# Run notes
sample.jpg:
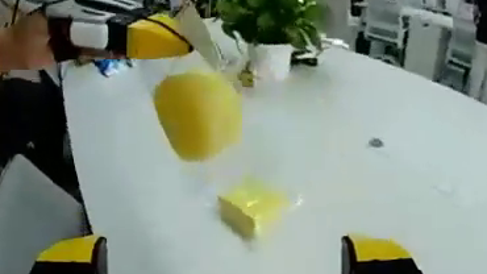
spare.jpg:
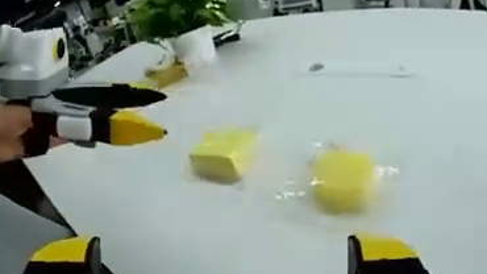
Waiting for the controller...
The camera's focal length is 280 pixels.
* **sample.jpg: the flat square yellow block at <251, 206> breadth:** 88 millimetres
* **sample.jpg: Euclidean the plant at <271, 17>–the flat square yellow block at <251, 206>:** 577 millimetres
